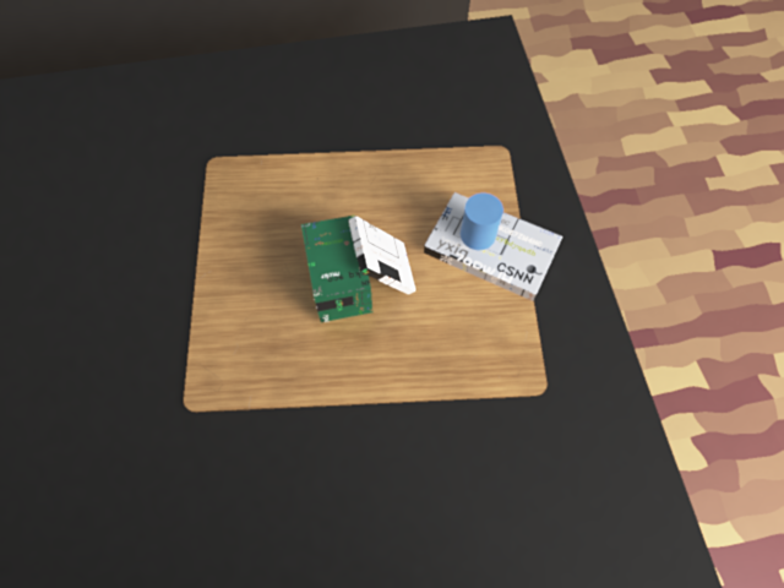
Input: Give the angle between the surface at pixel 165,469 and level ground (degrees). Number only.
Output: 0
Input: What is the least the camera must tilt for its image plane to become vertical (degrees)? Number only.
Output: 64
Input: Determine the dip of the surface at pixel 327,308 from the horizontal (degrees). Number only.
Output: 90
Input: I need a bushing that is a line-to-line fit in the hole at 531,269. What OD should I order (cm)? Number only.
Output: 1
